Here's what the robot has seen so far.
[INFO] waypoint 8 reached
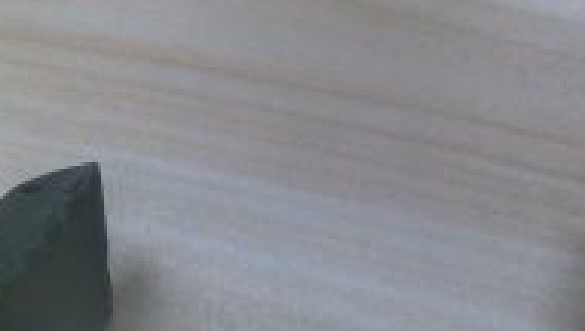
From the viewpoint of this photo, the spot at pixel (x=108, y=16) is thirteen centimetres away.
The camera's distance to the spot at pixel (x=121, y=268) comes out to eleven centimetres.
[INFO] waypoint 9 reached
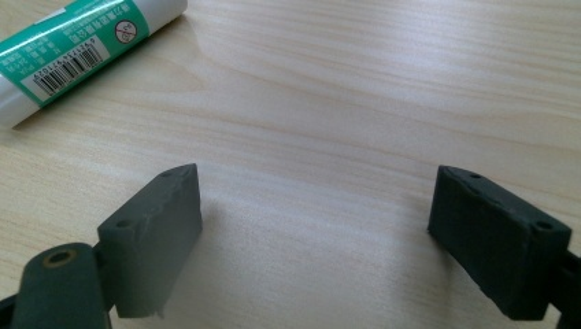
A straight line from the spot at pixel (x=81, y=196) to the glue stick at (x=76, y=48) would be six centimetres long.
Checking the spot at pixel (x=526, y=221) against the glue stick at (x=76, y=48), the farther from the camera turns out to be the glue stick at (x=76, y=48).
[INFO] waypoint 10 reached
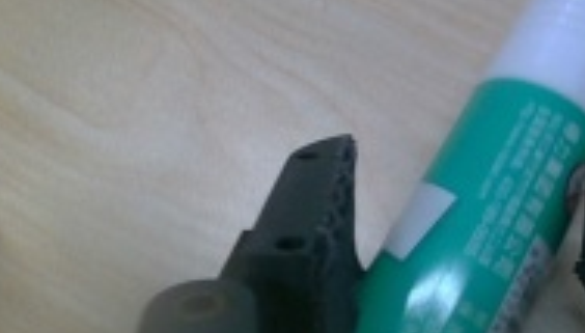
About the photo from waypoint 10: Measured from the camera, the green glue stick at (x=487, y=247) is eight centimetres away.
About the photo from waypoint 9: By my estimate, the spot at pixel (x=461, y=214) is eight centimetres from the camera.
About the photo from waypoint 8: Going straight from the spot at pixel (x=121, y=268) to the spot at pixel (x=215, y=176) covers two centimetres.
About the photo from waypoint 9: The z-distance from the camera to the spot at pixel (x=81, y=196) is eleven centimetres.
